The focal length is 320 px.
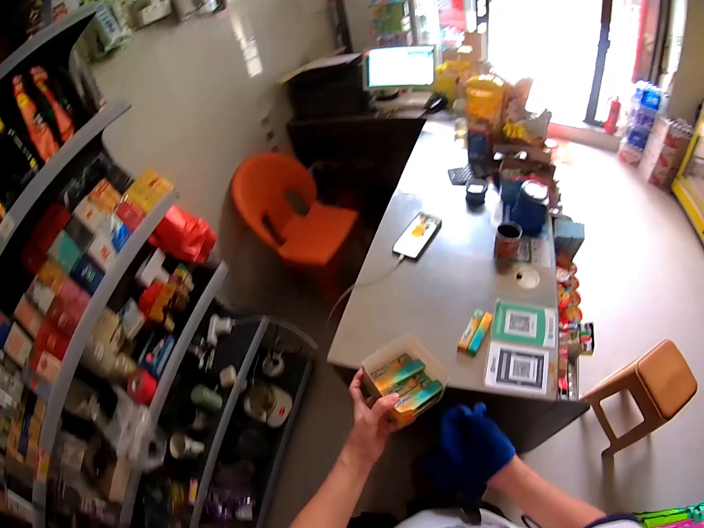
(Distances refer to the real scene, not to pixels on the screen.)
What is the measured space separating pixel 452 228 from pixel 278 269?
3.288ft

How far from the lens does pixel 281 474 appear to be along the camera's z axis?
3.478 feet

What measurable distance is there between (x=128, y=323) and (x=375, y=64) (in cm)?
143.9

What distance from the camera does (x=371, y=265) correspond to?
773 millimetres

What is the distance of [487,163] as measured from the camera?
0.92 m

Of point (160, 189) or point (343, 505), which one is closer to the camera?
point (343, 505)

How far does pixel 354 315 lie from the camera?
70.3 cm

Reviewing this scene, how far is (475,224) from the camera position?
0.82 meters

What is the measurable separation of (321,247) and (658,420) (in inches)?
59.14

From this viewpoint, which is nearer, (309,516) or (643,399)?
(309,516)

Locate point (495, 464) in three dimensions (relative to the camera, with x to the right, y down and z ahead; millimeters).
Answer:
(190, 278, 341)

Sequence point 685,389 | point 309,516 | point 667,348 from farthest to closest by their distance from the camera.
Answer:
1. point 667,348
2. point 685,389
3. point 309,516

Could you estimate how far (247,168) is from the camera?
4.082 feet

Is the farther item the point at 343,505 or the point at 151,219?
the point at 151,219

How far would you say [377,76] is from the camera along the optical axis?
132.5cm

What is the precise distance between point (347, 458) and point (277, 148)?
5.037ft

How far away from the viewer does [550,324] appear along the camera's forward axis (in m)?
0.58

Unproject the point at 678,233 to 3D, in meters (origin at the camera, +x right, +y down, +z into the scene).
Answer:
(2.239, -0.314, 1.312)

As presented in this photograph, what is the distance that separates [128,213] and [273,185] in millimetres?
877

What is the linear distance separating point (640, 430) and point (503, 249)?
0.92 meters

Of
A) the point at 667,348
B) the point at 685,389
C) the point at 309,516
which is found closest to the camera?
the point at 309,516

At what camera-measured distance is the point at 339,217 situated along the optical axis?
56.89 inches

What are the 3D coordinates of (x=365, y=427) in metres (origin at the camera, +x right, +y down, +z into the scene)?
(0.012, 0.218, 0.384)
